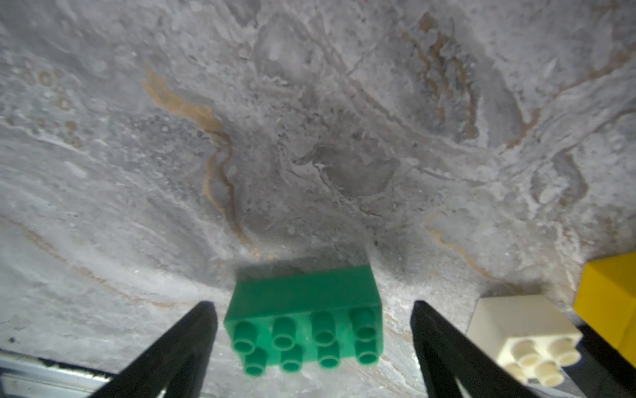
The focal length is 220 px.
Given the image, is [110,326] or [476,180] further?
[110,326]

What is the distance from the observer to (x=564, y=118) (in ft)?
0.252

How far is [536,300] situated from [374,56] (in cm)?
13.4

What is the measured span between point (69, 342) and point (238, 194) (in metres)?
0.141

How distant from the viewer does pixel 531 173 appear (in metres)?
0.085

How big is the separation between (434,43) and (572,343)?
0.438ft

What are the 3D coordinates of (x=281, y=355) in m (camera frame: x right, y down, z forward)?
(-0.014, 0.067, 0.096)

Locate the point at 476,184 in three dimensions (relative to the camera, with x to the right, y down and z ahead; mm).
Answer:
(64, -2, 87)

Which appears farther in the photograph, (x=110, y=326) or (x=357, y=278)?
(x=110, y=326)

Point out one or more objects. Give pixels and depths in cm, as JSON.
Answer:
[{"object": "long green studded plastic brick", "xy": [303, 290], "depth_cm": 9.7}]

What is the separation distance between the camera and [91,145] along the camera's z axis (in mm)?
78

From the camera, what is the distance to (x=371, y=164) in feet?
0.272

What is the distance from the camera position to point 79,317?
117 millimetres

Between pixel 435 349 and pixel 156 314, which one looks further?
pixel 156 314

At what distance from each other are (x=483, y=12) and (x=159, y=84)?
9.9 centimetres

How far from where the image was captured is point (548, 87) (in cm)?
7.3

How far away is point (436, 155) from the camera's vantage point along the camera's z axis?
0.082 meters

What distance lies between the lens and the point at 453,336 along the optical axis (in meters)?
0.072
